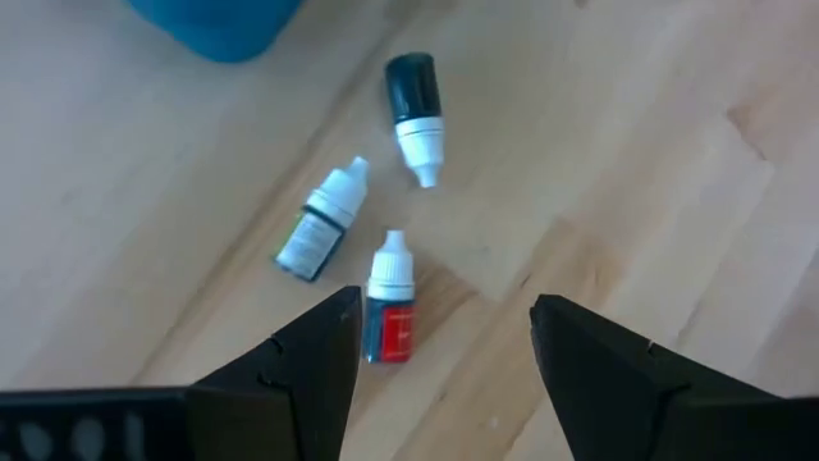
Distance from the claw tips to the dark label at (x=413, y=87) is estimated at 4 inches.
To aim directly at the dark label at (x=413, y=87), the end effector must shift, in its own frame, up.
